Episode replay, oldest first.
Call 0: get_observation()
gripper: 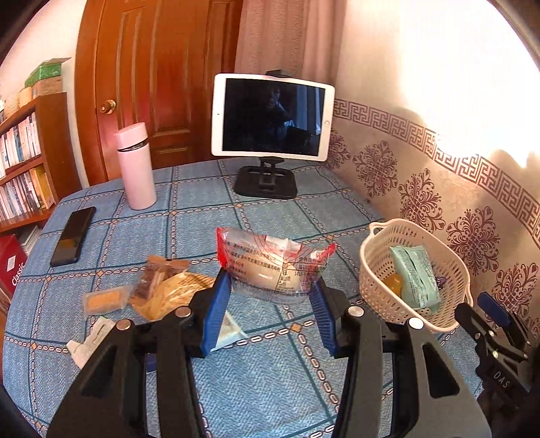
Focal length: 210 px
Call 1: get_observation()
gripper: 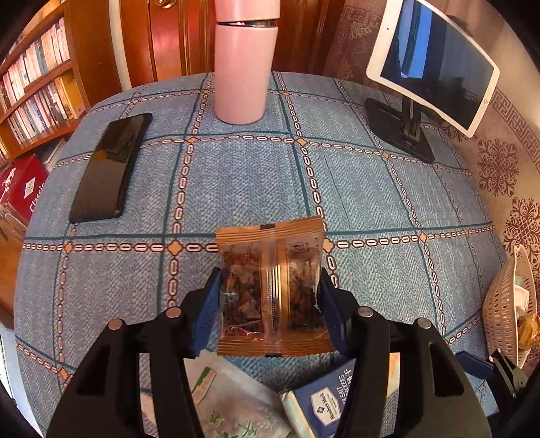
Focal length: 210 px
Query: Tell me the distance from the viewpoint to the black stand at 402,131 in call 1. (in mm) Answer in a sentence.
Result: The black stand at 402,131 in call 1 lies at roughly 261 mm from the camera.
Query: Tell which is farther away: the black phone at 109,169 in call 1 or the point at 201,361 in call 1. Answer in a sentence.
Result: Given the black phone at 109,169 in call 1 and the point at 201,361 in call 1, the farther one from the lens is the black phone at 109,169 in call 1.
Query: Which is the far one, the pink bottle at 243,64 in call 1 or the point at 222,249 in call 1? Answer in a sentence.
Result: Seen from the camera, of the pink bottle at 243,64 in call 1 and the point at 222,249 in call 1 the further one is the pink bottle at 243,64 in call 1.
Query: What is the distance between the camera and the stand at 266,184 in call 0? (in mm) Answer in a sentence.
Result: The z-distance from the camera to the stand at 266,184 in call 0 is 433 mm.
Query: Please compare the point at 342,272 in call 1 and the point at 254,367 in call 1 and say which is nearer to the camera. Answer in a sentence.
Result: Comparing the point at 342,272 in call 1 and the point at 254,367 in call 1, the smaller distance from the camera belongs to the point at 254,367 in call 1.
